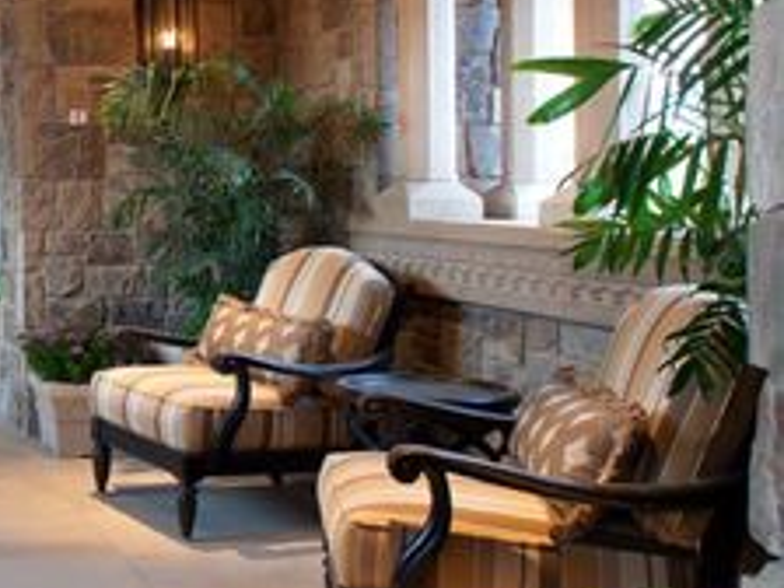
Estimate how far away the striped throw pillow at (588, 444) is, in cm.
463.7
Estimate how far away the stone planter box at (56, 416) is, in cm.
904.7
